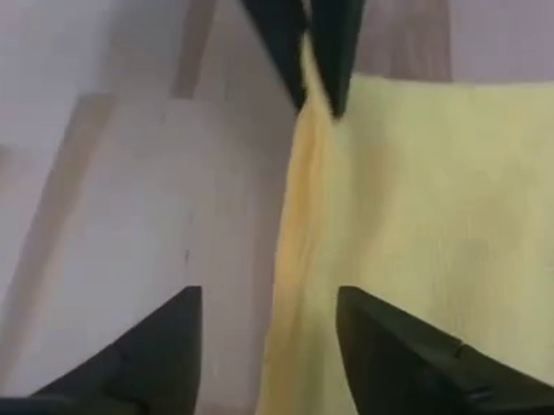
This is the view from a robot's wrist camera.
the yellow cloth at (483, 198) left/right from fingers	6.8 cm to the right
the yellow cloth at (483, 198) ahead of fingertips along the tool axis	3.8 cm
